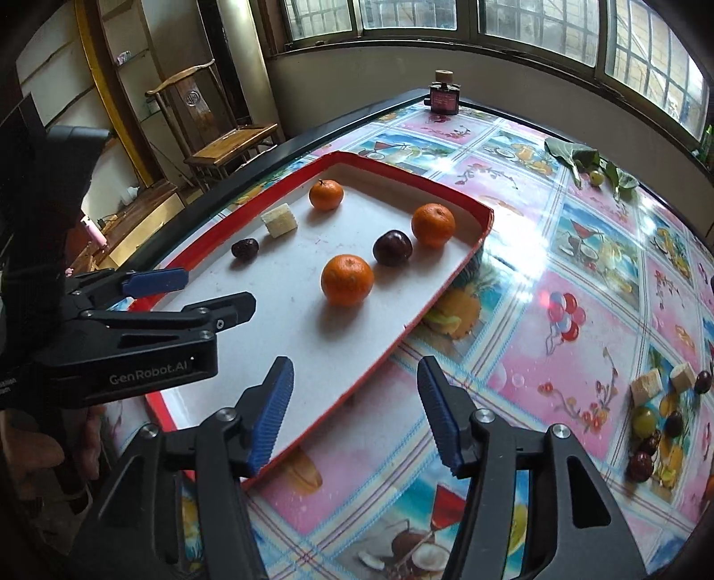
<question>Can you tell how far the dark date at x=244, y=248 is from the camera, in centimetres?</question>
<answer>24.2 centimetres.</answer>
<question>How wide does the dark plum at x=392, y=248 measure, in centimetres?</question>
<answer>3.1 centimetres.</answer>
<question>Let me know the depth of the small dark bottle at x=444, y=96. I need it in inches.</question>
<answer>15.7 inches.</answer>
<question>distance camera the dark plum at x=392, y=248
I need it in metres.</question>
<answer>0.205 metres.</answer>
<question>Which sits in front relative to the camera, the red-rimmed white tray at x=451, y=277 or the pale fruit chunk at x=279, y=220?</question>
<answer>The red-rimmed white tray.</answer>
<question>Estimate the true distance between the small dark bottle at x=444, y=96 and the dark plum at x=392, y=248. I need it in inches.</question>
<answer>16.3 inches.</answer>
